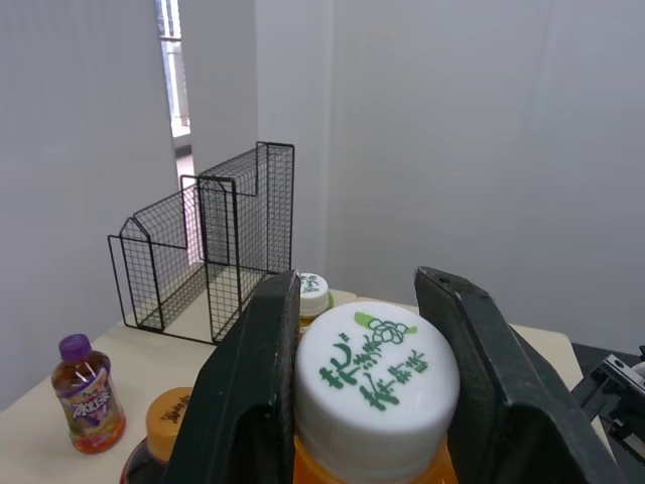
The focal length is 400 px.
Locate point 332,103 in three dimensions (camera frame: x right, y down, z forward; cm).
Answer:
(1.8, -37.2, 106.8)

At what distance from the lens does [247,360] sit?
6.3 cm

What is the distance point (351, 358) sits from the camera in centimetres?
7.3

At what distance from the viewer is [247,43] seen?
0.799 meters

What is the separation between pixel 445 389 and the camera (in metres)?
0.069

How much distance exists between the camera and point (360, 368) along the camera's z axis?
71 millimetres

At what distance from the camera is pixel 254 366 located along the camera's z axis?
6.1 centimetres

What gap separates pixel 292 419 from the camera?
0.071 metres

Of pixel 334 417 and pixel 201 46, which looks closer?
pixel 334 417

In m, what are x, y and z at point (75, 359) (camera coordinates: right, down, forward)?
(-0.259, 0.122, 0.406)

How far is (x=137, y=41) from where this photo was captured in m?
0.761

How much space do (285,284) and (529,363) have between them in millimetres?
47

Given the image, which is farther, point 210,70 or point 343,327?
point 210,70

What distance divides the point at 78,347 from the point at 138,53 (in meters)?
0.608

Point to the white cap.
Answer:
(374,378)

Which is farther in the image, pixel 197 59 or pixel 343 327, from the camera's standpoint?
pixel 197 59

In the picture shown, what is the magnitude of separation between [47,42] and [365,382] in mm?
771

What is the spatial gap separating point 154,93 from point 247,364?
2.926 feet
